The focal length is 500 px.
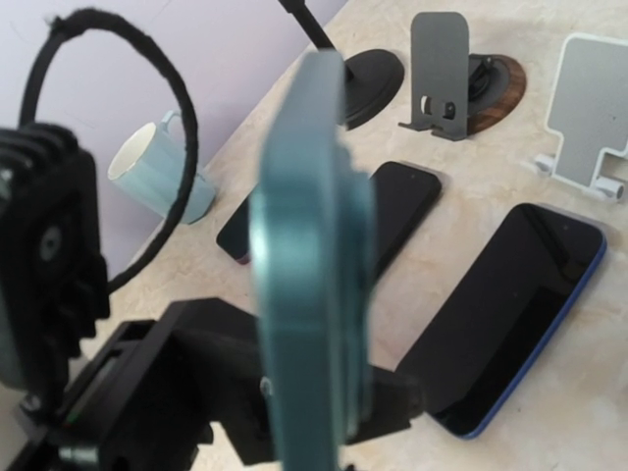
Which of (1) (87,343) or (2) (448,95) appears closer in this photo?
(2) (448,95)

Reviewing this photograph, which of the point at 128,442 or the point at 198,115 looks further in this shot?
the point at 198,115

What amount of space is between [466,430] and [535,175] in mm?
181

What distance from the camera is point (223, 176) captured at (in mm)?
618

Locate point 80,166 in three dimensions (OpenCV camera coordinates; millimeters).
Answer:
(-50, -15, 104)

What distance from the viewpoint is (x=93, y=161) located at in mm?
110

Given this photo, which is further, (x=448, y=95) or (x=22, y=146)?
(x=448, y=95)

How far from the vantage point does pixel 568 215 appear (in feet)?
0.979

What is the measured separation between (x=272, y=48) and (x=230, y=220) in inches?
12.39

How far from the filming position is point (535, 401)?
250 mm

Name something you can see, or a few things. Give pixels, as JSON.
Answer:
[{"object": "cable", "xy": [188, 123]}]

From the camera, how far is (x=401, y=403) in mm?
142

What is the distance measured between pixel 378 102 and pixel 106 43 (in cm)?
36.2

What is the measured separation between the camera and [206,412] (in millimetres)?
165

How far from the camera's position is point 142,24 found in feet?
1.978

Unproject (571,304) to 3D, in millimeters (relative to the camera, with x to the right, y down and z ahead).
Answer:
(148, 39, 262)

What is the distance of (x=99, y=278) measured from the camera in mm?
126
